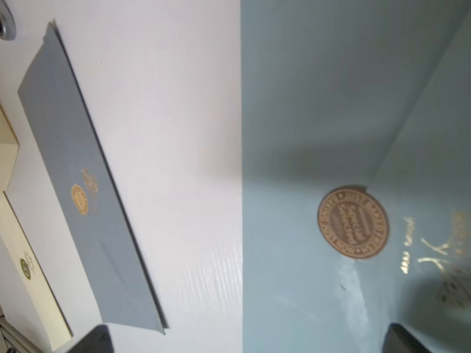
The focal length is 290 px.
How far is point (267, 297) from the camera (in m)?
0.148
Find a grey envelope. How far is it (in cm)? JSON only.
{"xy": [49, 90], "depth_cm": 23.4}
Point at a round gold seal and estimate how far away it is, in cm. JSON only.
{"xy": [353, 221], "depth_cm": 11.1}
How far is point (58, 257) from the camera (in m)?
0.322
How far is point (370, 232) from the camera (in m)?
0.108
